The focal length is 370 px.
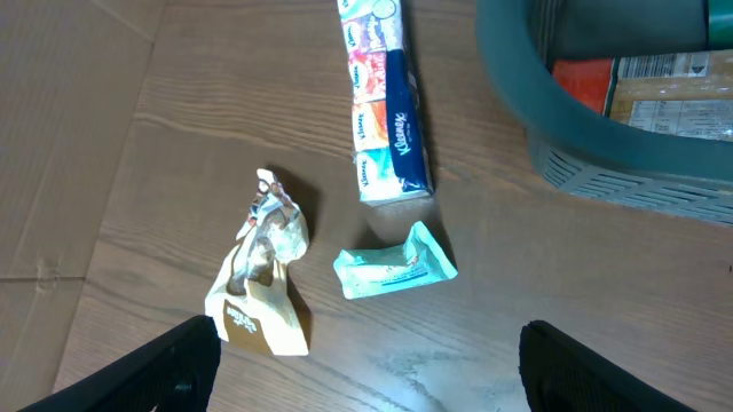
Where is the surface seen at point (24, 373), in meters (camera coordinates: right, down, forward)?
(-0.483, 0.235, 0.518)

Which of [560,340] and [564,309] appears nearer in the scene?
[560,340]

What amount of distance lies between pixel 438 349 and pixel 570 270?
6.33 inches

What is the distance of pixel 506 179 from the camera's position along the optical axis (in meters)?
0.407

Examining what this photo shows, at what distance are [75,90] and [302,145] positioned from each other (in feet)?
1.062

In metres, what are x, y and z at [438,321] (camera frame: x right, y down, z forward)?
(0.075, 0.125, 0.407)

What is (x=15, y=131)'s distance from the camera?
44.9cm

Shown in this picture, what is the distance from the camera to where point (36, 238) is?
0.492 m

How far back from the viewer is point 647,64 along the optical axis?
0.998 ft

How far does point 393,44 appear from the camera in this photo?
0.401 m

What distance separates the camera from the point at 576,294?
37.1cm

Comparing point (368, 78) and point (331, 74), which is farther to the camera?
point (331, 74)

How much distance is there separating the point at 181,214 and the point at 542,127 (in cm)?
51.1

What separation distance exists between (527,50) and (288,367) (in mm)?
430

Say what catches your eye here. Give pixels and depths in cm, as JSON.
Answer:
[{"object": "tissue pack", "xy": [387, 103], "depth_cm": 39.2}, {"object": "crumpled gold packet", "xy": [266, 275], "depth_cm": 44.1}, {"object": "container", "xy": [596, 126], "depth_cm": 13.7}, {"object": "teal packet", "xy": [394, 266], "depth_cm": 37.4}]

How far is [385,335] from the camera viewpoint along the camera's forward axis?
16.57 inches

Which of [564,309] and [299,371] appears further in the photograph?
[299,371]

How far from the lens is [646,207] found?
36.4 centimetres
